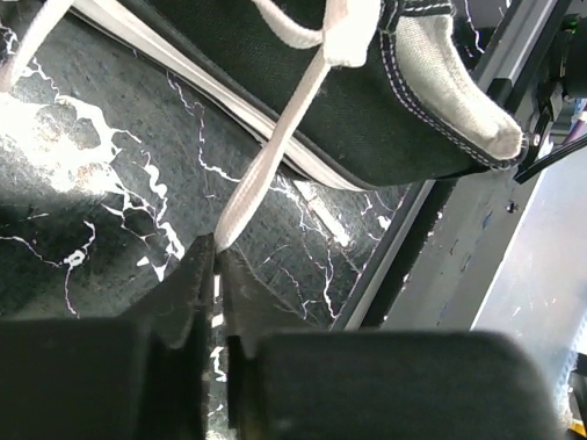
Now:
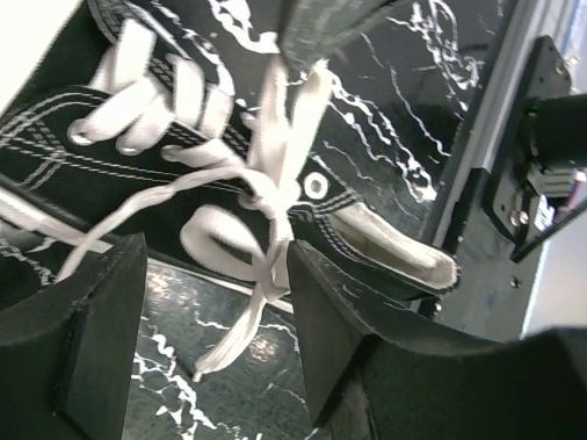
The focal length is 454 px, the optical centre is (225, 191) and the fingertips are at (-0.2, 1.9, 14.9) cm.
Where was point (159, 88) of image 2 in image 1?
out of view
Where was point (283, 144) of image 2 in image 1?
out of view
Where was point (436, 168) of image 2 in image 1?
[468, 64]
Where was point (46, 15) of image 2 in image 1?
out of view
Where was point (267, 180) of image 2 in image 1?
out of view
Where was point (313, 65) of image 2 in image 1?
out of view
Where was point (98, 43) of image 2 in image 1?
out of view
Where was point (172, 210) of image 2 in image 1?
out of view
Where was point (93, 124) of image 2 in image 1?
out of view
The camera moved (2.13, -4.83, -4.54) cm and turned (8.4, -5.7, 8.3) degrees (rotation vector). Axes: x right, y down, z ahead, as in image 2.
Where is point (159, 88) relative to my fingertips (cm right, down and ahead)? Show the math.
Same point in image 1: out of view, so can't triangulate
Depth by eye ≈ 14.9 cm
Right of the camera = (x - centre x) × depth / focal length = (159 - 225) × 14.9 / 454 = -2.2 cm
Down from the camera = (y - centre y) × depth / focal length = (88 - 191) × 14.9 / 454 = -3.4 cm
Offset = (right, down, depth) - fingertips = (-2.2, -3.4, 14.9) - (-0.2, 1.9, 14.9) = (-2.0, -5.3, 0.0) cm
Between the fingers? no
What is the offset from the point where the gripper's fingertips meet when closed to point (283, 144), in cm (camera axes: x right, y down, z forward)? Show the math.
Same point in image 1: out of view, so can't triangulate
Depth by eye ≈ 14.6 cm
Right of the camera = (x - centre x) × depth / focal length = (283 - 225) × 14.6 / 454 = 1.9 cm
Down from the camera = (y - centre y) × depth / focal length = (144 - 191) × 14.6 / 454 = -1.5 cm
Offset = (right, down, depth) - fingertips = (1.9, -1.5, 14.6) - (-0.2, 1.9, 14.9) = (2.1, -3.4, -0.3) cm
Between the fingers? no
